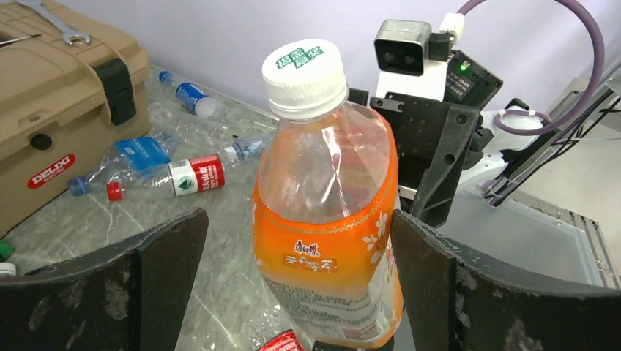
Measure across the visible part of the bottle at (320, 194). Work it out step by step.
Actual size ≈ 6.5 cm
Edge pixels: (252, 197), (397, 191)
Size in the image = √((397 - 252)² + (197 - 191)²) = 145 px
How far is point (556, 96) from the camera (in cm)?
62.6
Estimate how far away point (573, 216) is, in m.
0.808
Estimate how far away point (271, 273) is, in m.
0.144
